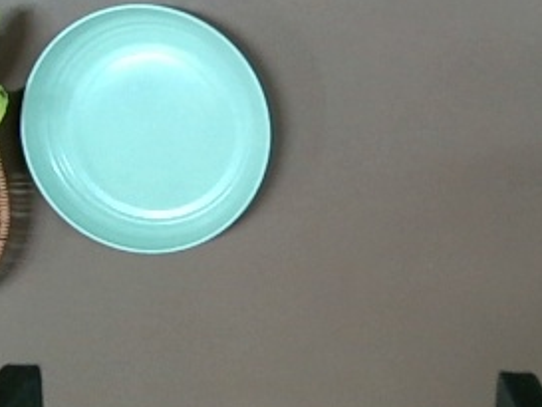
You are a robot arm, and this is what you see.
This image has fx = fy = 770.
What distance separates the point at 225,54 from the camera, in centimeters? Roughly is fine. The camera is 59 centimeters from the point at 225,54.
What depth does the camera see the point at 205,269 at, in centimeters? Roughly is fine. Looks like 66 centimeters.
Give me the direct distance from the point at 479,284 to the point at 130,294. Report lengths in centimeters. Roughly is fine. 29 centimeters
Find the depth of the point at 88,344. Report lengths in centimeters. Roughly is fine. 69 centimeters, roughly.
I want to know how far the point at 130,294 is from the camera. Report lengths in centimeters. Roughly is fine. About 67 centimeters from the camera.
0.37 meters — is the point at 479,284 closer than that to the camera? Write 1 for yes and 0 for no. 0
